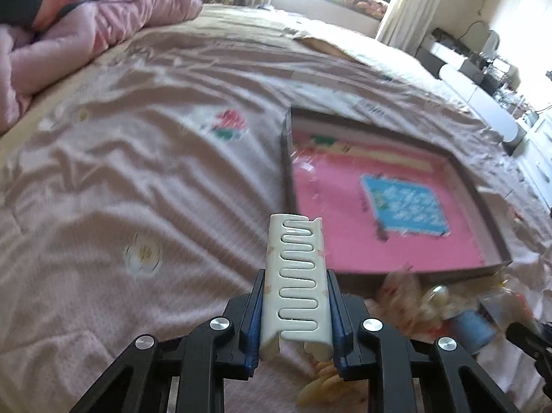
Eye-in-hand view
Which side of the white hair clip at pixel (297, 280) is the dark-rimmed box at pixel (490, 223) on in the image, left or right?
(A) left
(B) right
B

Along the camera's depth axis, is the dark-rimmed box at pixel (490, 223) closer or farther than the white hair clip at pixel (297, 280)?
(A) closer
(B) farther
B

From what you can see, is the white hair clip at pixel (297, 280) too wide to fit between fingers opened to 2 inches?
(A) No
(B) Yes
A

